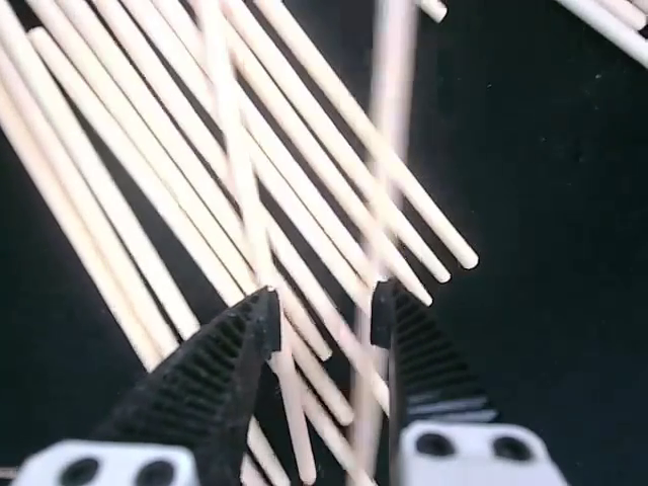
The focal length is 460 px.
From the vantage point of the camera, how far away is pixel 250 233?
138mm

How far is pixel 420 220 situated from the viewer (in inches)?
5.94

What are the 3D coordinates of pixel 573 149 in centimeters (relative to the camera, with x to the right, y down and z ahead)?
(8.7, -3.0, 15.7)

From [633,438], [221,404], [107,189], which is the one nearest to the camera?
[221,404]

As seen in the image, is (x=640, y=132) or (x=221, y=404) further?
(x=640, y=132)

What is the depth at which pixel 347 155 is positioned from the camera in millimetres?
140

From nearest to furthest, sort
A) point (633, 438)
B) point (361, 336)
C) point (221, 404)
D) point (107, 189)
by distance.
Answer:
point (221, 404)
point (107, 189)
point (361, 336)
point (633, 438)

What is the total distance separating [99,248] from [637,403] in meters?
0.220

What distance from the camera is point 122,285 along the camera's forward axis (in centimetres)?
13.4

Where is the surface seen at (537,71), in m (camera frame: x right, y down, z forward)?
(0.070, -0.052, 0.147)

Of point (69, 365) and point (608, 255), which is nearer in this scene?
point (69, 365)

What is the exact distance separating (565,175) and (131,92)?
14.1 centimetres

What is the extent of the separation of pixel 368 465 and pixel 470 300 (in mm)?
71

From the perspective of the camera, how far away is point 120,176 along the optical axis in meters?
0.127

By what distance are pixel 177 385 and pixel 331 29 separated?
10.0 centimetres

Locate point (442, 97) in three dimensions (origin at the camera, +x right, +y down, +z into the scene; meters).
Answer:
(0.038, -0.043, 0.142)

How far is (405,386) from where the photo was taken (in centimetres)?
9.1

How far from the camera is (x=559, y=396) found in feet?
0.606

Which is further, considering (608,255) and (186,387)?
(608,255)

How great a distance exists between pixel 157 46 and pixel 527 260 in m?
0.138

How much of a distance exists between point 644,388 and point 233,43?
0.211 meters

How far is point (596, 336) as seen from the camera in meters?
0.181

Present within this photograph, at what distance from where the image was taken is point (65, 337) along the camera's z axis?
0.440 ft
